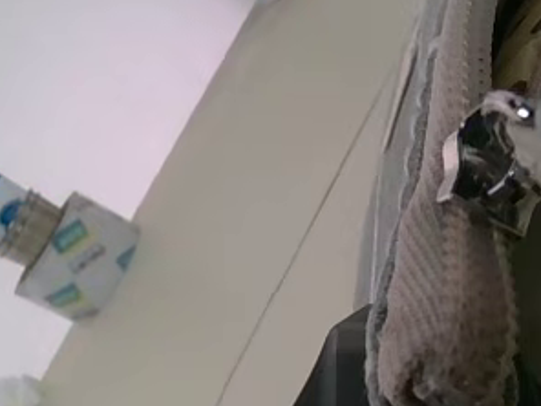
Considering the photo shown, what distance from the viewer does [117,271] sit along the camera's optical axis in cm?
56.3

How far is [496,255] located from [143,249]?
0.51 metres

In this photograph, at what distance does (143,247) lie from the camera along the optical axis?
22.02 inches

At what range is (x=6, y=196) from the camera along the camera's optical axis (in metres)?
0.56

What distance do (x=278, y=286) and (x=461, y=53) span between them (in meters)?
0.23

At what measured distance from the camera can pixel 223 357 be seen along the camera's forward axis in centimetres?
30.9

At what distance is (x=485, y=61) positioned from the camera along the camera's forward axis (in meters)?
0.08

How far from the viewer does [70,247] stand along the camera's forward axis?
558 mm

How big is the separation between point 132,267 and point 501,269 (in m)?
0.51

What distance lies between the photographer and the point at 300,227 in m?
0.31

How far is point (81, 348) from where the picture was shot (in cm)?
55.7

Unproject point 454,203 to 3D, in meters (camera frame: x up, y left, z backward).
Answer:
(0.000, -0.016, -0.064)

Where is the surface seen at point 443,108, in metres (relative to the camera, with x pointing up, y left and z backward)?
(0.009, -0.017, -0.073)

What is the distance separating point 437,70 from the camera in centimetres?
7.8

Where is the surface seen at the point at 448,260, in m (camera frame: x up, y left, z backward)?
(-0.005, -0.015, -0.060)

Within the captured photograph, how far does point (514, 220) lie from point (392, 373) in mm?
18
